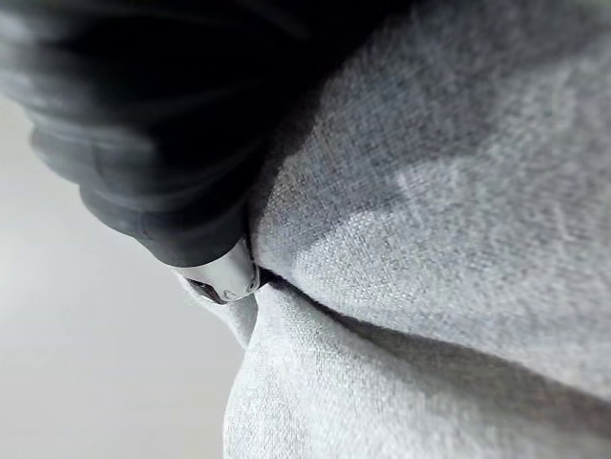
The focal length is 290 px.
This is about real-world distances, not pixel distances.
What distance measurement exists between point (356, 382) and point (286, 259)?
38 millimetres

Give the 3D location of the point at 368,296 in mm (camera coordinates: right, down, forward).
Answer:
(18, 14, 74)

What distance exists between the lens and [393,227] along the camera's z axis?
0.069 metres

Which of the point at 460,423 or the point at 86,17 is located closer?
the point at 86,17

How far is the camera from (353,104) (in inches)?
2.52

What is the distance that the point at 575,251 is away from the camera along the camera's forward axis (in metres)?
0.049

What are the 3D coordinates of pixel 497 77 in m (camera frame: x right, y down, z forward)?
(0.037, -0.030, 0.053)

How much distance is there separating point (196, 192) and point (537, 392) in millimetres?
89

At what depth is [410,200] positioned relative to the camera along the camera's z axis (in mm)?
66

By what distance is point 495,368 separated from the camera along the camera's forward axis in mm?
68

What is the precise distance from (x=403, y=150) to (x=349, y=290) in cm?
3.6

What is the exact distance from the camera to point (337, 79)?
0.061 metres

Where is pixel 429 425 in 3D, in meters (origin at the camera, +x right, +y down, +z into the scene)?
(0.031, 0.044, 0.069)

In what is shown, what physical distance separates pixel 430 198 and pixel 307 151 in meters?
0.031

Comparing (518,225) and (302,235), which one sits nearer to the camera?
(518,225)

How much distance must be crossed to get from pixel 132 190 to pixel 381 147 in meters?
0.058

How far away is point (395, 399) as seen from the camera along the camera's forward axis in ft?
0.248

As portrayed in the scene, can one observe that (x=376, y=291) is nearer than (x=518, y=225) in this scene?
No

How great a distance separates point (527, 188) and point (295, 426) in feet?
0.272

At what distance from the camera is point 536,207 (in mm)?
51

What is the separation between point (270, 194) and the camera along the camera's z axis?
77mm
